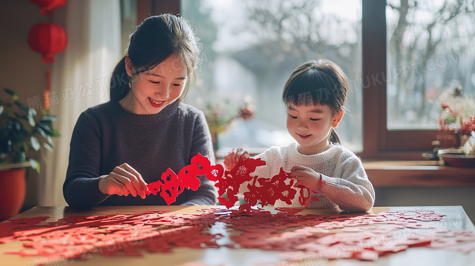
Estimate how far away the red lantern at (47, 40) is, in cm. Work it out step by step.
Endpoints: (47, 22), (47, 64)
True size ≈ 24.3 cm
Size in pixels = 64 - 22 = 42 px
Focal length ≈ 400 px
Distance = focal length * true size / size in pixels = 400 * 24.3 / 42 = 231.4 cm
